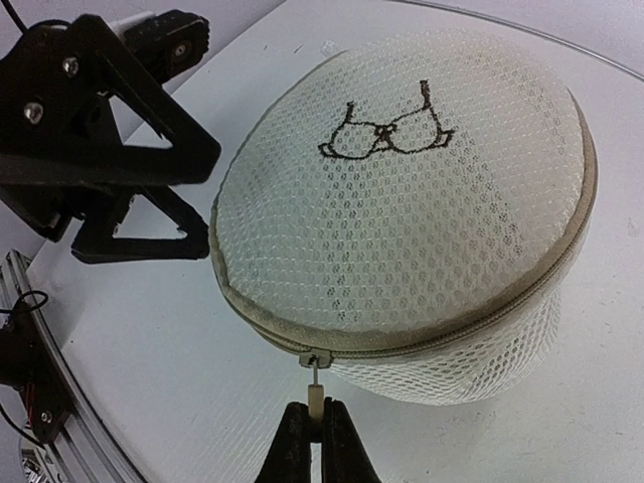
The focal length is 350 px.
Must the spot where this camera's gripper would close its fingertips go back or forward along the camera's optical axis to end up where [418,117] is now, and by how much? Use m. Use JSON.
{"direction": "forward", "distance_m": 0.022}

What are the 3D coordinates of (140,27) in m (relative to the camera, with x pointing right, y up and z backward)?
(-0.093, 0.114, -0.144)

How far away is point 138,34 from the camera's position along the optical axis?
14.2 centimetres

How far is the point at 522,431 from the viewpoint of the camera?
190 millimetres

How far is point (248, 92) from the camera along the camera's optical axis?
1.419 feet

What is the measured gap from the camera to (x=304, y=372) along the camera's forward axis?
0.823 ft

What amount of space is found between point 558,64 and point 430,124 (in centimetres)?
40.3

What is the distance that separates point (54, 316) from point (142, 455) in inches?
8.75

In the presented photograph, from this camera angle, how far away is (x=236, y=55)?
0.495m

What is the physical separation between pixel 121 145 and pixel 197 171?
0.087ft

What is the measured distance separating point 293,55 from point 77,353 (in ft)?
1.567

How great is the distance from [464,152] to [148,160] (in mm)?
99

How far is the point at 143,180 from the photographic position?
0.096m

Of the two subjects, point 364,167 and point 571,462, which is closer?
point 364,167

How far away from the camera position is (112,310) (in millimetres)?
324

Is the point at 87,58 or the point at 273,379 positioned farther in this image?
the point at 273,379

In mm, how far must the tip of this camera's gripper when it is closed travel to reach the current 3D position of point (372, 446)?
157

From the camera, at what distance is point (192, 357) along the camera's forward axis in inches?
10.94

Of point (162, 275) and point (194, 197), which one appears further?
point (194, 197)

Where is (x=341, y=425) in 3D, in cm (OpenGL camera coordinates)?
(0.7, -4.5, -7.7)

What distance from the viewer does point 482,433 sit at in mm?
198

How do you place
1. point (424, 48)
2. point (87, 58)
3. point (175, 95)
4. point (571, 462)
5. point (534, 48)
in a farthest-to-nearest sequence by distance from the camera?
point (175, 95) → point (534, 48) → point (571, 462) → point (424, 48) → point (87, 58)

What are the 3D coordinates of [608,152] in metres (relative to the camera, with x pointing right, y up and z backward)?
(0.307, 0.094, -0.263)

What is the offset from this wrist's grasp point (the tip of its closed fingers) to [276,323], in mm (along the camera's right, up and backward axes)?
(-12, 27, -4)

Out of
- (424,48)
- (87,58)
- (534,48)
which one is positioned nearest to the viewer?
(87,58)

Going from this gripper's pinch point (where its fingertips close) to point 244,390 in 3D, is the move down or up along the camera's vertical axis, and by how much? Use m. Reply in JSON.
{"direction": "down", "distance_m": 0.067}

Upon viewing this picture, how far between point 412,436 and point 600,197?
10.63 inches
